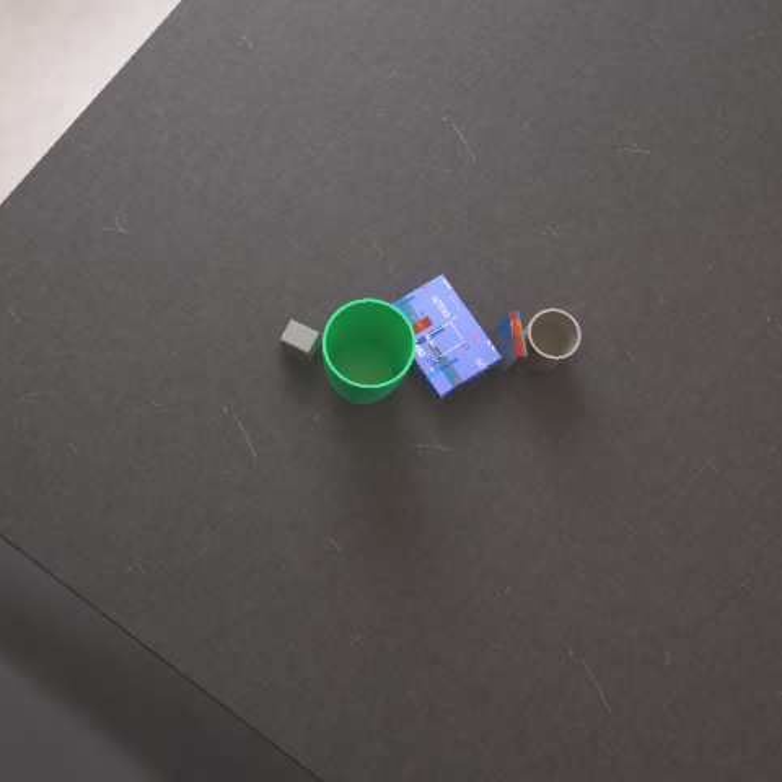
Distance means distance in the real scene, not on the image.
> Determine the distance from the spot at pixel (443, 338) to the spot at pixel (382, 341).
0.056m
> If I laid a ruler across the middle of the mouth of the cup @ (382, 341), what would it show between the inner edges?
0.070m
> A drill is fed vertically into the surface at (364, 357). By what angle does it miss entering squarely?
0°
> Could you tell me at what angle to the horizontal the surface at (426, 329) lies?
0°
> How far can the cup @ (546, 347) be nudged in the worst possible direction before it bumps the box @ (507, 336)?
0.006m
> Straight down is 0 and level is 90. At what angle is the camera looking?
15°
